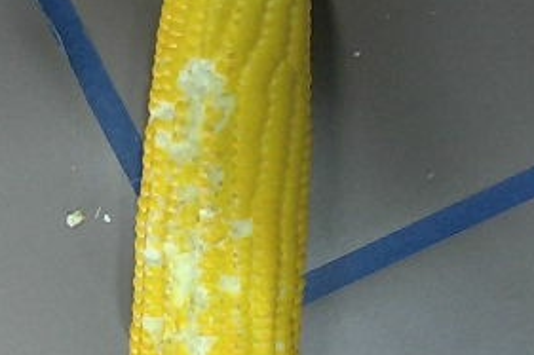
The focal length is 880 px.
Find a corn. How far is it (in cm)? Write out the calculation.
Location: (219, 247)
Edges: (146, 129), (309, 140)
Size in pixels = √((309 - 146)² + (140 - 129)²) = 163 px
Real size ≈ 4.6 cm
Distance = focal length × real size / size in pixels = 880 × 4.6 / 163 = 24.8 cm
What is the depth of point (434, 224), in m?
0.292
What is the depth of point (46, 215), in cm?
28.8
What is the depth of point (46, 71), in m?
0.281
